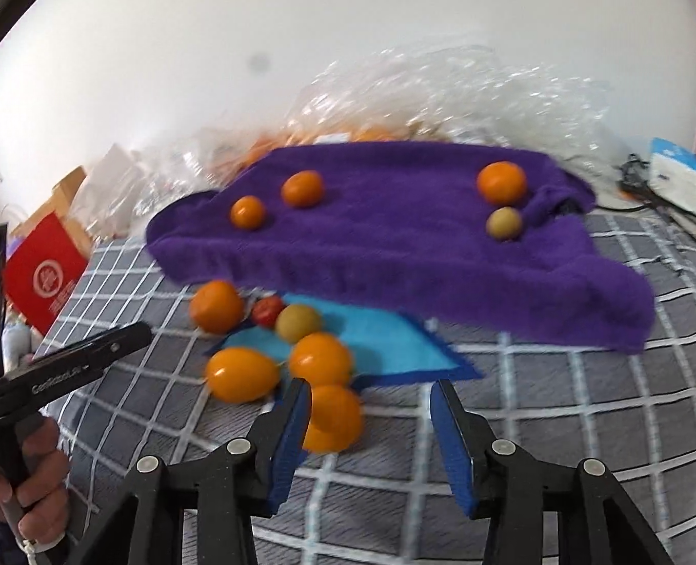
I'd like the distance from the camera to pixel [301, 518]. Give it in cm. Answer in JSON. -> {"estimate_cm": 11.0}
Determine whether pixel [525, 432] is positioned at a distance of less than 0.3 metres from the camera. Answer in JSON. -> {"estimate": true}
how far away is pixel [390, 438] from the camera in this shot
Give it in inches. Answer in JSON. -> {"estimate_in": 5.3}
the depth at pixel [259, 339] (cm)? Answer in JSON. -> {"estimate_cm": 19.6}
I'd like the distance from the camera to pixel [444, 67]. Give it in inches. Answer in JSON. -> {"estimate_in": 13.5}
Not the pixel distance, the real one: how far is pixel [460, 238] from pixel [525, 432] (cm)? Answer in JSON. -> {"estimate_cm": 14.3}
